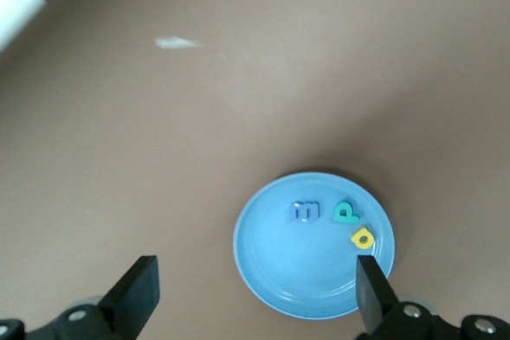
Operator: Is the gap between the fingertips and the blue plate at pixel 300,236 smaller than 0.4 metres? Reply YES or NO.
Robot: YES
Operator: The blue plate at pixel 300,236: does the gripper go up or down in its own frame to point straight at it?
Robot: down
